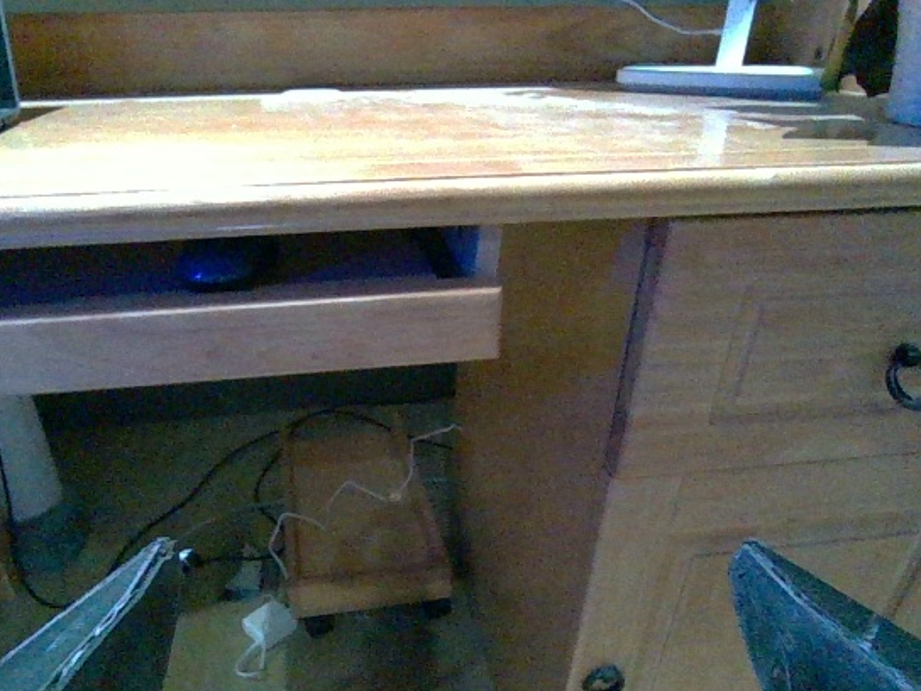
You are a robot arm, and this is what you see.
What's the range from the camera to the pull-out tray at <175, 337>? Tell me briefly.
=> The pull-out tray at <175, 337> sits 14.6 in from the camera.
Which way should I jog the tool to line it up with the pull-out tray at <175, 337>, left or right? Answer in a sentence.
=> Compared with the jaws, the pull-out tray at <175, 337> is off to the left.
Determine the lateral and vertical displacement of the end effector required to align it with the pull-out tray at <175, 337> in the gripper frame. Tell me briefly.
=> The gripper should go 5.1 in left and 3.1 in down.
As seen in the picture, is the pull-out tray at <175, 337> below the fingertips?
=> No.
